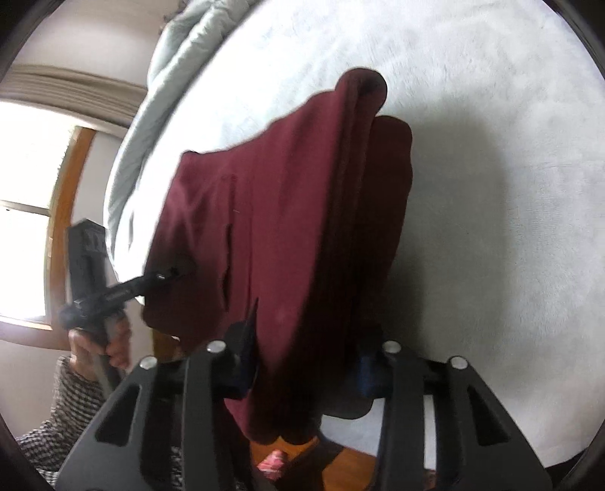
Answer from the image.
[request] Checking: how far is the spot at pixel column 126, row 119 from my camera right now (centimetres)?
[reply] 94.4 centimetres
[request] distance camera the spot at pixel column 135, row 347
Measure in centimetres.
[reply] 115.2 centimetres
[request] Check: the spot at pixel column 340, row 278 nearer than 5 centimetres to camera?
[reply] nope
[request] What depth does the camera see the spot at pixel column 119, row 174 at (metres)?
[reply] 0.637 metres
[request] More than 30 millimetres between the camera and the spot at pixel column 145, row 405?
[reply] yep
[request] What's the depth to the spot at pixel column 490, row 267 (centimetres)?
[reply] 10.5 centimetres
